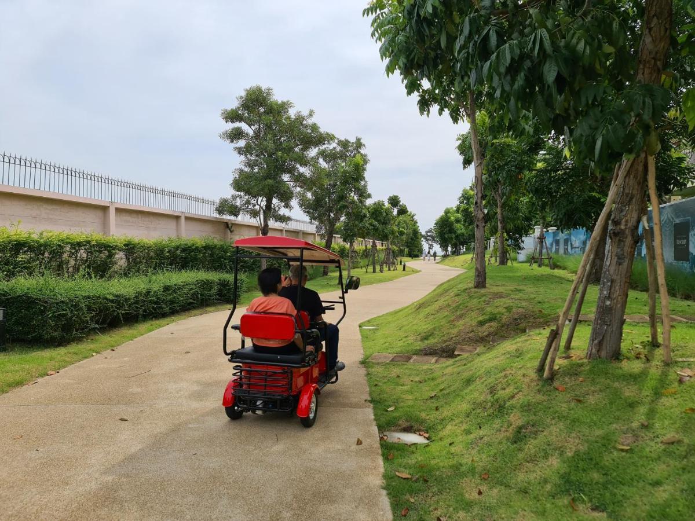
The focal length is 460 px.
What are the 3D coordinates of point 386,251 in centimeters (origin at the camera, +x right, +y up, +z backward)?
(344, 79, -4084)

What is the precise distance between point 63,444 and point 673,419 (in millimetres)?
4856

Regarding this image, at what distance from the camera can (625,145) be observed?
318 cm

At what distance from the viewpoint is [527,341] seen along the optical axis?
5672 millimetres

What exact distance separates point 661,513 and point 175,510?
9.31 ft

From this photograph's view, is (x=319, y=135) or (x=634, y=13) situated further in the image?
(x=319, y=135)

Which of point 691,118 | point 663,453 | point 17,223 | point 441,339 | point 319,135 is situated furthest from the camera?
point 319,135

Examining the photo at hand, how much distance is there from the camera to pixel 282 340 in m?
4.61

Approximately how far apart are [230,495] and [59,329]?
640cm

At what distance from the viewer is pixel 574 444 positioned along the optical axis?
125 inches

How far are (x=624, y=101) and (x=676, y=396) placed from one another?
2148mm

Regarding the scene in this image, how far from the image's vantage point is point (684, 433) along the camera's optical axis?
9.55 ft

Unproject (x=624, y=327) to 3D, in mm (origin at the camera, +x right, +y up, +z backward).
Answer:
(3350, -810, -5617)

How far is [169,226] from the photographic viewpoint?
65.8 ft

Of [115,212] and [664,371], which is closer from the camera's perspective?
[664,371]

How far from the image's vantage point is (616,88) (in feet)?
15.0

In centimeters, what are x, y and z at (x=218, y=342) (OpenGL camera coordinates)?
(-252, -161, -909)

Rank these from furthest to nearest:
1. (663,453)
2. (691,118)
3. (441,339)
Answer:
(441,339), (691,118), (663,453)

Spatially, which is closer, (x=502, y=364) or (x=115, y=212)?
(x=502, y=364)

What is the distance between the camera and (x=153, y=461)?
3785 mm

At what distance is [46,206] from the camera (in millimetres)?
13898

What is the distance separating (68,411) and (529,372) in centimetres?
487

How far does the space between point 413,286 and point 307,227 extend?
47.7 feet
